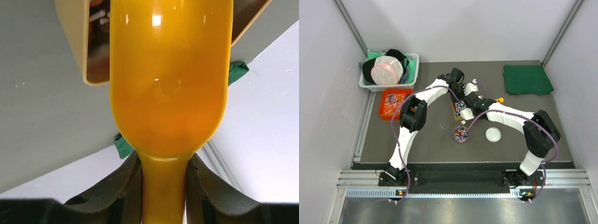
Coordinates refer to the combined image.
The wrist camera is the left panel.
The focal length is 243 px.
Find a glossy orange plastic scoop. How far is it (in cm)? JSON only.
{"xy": [168, 61], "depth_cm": 10.5}
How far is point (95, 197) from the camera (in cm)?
7.3
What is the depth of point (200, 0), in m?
0.100
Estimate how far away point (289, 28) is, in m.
0.458
